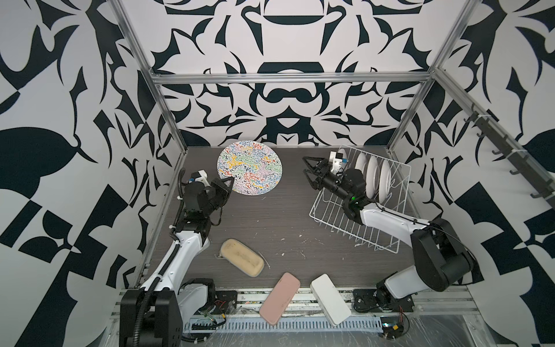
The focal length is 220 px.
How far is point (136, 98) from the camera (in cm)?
88.9
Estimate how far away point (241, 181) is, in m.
0.83
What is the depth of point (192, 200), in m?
0.61
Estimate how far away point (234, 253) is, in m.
0.82
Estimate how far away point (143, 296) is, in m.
0.42
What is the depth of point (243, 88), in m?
1.02
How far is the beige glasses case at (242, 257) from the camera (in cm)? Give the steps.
Real span ≈ 18.7 cm
Edge pixels: (221, 244), (263, 270)
Span in pixels = √((263 - 221)² + (270 - 244)²) = 49 px
Depth = focal length · real span / span in pixels = 220 · 18.7 / 49 = 84.0 cm
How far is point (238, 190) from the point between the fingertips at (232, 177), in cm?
5.6
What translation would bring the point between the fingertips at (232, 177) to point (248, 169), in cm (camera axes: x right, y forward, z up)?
5.2, 3.8, 3.3
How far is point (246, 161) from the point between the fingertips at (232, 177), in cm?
9.8
